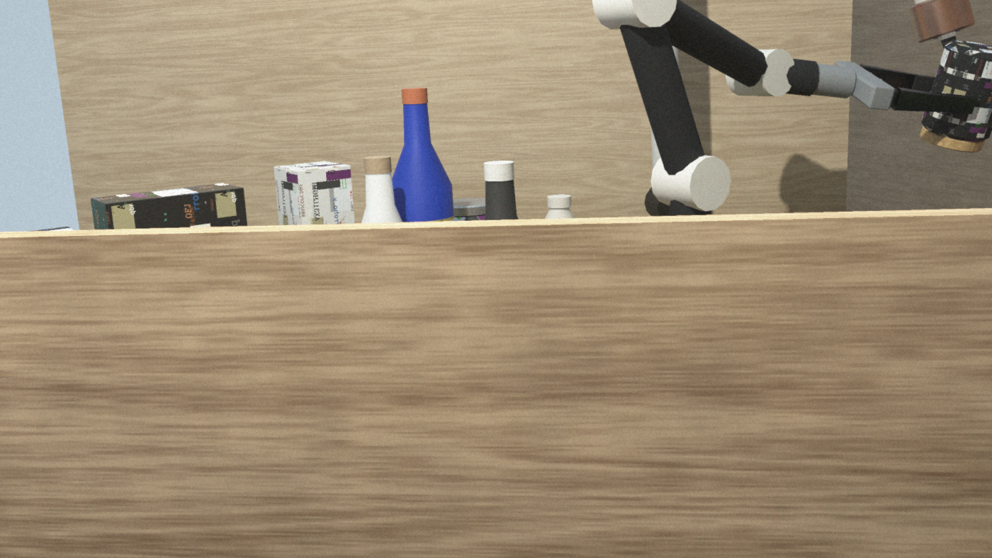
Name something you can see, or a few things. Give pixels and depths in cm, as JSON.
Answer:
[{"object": "jar", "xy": [964, 79], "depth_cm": 131.5}]

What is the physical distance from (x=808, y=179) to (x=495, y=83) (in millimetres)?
518

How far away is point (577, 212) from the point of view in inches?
65.41

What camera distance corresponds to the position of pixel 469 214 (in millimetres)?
1363

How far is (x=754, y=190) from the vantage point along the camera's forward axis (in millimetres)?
1619

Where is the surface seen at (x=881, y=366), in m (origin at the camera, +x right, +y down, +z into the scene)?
(0.219, 0.050, 0.578)

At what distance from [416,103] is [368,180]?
11.8cm

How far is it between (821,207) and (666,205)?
0.322 meters

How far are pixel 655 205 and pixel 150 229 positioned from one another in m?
0.937

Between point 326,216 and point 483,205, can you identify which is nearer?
point 326,216

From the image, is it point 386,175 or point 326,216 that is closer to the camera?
point 386,175

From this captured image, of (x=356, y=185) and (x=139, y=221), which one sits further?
(x=356, y=185)

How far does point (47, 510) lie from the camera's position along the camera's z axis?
666 millimetres

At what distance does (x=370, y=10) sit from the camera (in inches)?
64.08

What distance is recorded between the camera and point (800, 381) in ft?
1.922

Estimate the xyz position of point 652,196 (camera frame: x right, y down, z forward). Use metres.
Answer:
(0.227, -0.119, 1.468)

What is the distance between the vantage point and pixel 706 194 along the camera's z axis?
1.112 m

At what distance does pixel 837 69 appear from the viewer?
1.323m
